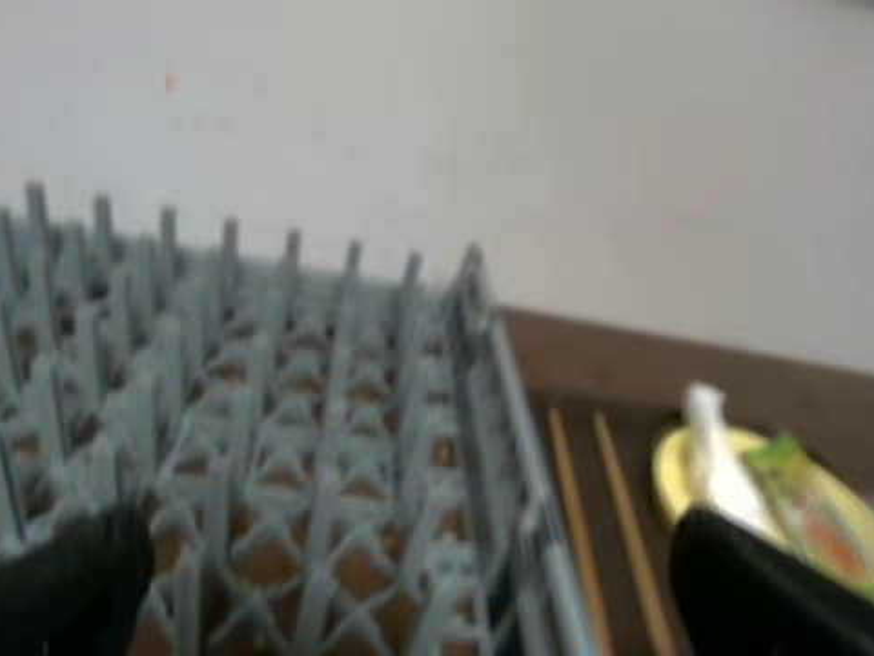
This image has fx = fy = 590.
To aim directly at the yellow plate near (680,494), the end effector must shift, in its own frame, down.
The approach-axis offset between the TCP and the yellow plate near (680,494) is 11 inches.
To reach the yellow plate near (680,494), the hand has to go right.
